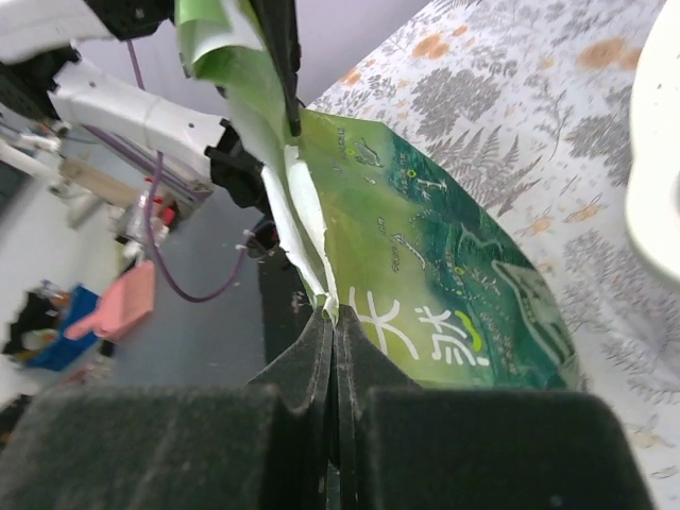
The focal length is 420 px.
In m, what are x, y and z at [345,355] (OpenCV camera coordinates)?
(0.001, 0.022, 0.096)

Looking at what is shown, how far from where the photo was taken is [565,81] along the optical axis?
41.3cm

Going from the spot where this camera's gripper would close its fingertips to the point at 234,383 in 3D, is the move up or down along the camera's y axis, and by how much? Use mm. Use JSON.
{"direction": "down", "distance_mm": 128}

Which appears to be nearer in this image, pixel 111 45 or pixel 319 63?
pixel 111 45

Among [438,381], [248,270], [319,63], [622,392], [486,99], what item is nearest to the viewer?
[438,381]

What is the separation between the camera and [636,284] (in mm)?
280

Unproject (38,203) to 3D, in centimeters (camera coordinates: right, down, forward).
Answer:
(-186.6, -34.8, 255.3)

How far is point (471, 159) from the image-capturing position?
44.0 cm

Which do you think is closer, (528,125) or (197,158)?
(528,125)

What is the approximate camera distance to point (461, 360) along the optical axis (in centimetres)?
16.9

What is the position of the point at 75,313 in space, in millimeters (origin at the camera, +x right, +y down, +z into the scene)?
(-1355, 278, 2119)

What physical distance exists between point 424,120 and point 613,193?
0.26 m

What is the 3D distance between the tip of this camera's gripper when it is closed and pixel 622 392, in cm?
21.4

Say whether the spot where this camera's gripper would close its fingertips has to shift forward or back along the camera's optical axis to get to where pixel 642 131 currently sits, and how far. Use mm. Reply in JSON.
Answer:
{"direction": "forward", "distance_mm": 63}

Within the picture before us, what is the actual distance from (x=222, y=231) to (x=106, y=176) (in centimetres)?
47.5

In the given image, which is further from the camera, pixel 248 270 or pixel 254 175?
pixel 248 270

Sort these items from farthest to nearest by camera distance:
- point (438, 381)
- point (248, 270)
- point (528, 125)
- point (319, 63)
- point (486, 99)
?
point (319, 63) → point (248, 270) → point (486, 99) → point (528, 125) → point (438, 381)

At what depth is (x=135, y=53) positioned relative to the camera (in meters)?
0.70

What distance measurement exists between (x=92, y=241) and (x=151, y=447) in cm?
314.9

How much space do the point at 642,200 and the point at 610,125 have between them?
204 mm

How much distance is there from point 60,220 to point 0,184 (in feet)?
1.16

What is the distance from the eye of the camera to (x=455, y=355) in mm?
168

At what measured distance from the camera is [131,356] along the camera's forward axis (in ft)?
2.34

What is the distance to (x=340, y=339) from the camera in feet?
0.35

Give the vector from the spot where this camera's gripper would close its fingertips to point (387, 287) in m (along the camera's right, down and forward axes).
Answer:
(0.021, -0.007, 0.028)

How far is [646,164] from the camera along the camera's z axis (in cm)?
20.2

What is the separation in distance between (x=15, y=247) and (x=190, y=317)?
2.37m
